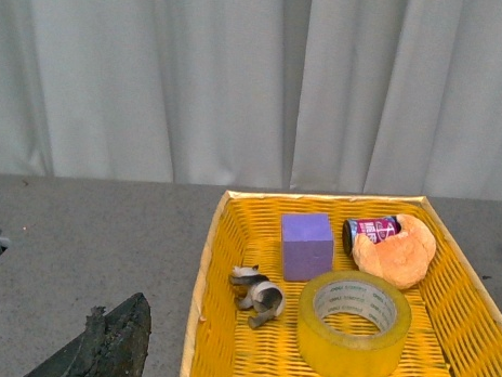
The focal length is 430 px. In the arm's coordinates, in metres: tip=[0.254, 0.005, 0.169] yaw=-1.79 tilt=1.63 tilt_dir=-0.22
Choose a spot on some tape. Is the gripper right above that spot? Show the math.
Tape: pixel (354, 324)
Where the gripper would land: below the image
Offset right in the image ≈ 0.072 m
Offset up in the image ≈ 0.293 m
Image right, in the arm's axes = (cos(yaw), sin(yaw)) = (cos(-1.79), sin(-1.79)) = (-0.217, -0.976)
Image up, in the arm's axes = (-sin(yaw), cos(yaw)) = (0.976, -0.217)
Move = offset right × image right + offset up × image up = 0.072 × (-0.217, -0.976) + 0.293 × (0.976, -0.217) = (0.270, -0.134) m
New position = tip + move = (0.254, 0.005) + (0.270, -0.134) = (0.524, -0.129) m
Length of the move = √(0.270² + (-0.134)²) = 0.301 m
Lined up (within 0.02 m)? 0.301 ≥ 0.02, so no
